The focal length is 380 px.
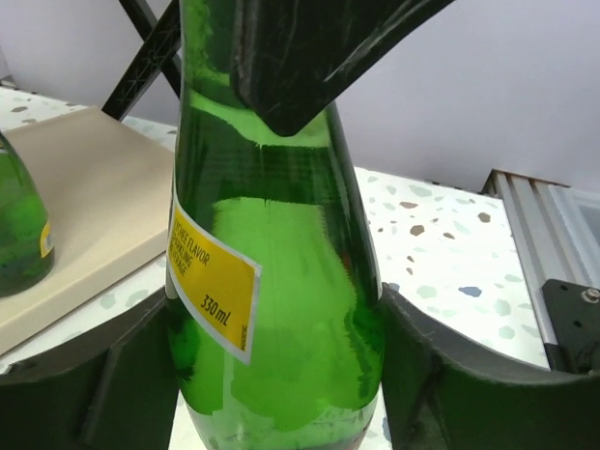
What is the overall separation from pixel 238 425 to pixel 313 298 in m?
0.04

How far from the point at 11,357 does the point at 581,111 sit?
591mm

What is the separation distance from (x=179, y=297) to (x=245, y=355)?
22 mm

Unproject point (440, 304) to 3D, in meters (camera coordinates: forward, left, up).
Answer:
(0.321, -0.120, -0.069)

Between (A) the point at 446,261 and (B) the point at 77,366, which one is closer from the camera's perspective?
(B) the point at 77,366

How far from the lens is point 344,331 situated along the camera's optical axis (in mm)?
96

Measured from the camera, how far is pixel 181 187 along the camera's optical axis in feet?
0.28

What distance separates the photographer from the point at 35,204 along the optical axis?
0.813ft

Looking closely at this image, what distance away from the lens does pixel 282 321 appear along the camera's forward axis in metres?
0.09

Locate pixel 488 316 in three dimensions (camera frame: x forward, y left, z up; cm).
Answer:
(31.7, -16.1, -7.8)

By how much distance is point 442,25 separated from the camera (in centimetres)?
41.1

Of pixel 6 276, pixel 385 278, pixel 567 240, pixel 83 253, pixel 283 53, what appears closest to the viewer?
pixel 283 53

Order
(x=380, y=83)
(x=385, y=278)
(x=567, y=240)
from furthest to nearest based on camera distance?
(x=380, y=83)
(x=567, y=240)
(x=385, y=278)

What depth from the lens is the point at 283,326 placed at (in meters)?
0.09

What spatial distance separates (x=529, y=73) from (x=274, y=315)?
1.524 ft

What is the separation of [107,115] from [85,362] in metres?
0.45

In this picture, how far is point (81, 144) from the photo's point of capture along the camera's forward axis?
15.82 inches

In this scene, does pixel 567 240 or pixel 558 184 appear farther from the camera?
pixel 558 184

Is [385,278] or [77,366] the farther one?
[385,278]

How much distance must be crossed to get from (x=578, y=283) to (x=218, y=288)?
0.39m

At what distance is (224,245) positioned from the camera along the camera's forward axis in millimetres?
83

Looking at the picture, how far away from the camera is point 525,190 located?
1.549 feet

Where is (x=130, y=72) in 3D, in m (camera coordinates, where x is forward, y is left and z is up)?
(0.402, 0.181, 0.163)
